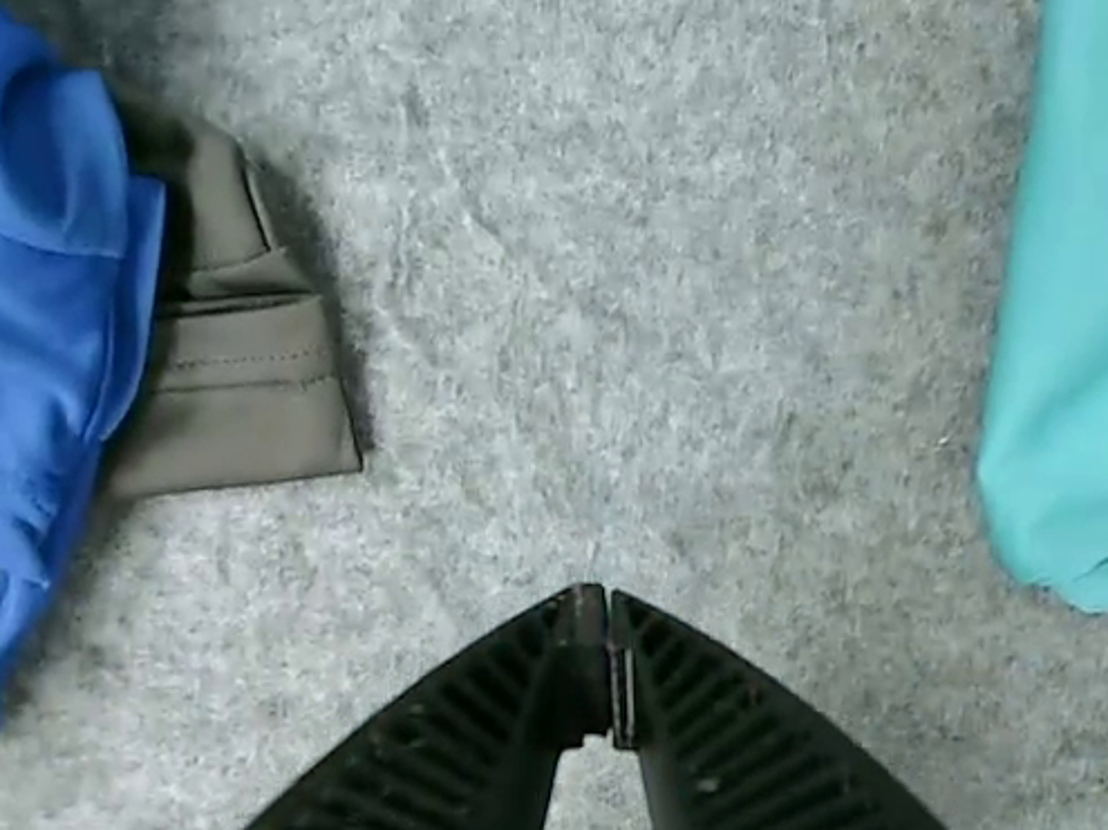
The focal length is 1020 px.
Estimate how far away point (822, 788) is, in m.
0.093
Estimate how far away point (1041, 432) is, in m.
0.241
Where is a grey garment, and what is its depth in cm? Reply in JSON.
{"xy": [242, 399], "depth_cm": 23.4}
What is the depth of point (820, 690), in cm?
26.5
